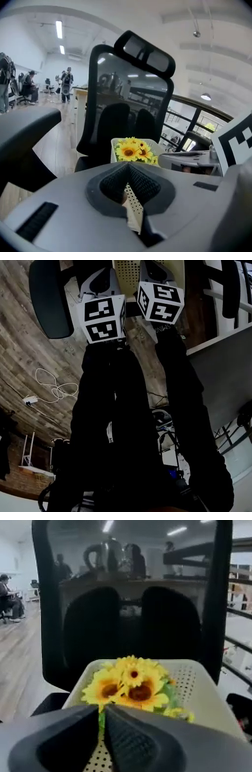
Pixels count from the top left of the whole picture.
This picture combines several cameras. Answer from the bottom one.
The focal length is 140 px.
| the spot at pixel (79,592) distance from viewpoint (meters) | 0.295 |
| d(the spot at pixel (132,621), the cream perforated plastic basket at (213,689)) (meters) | 0.202 |
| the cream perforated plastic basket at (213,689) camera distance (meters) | 0.233 |
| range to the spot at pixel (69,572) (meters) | 0.287 |
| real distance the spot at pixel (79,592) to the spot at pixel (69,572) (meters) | 0.056 |
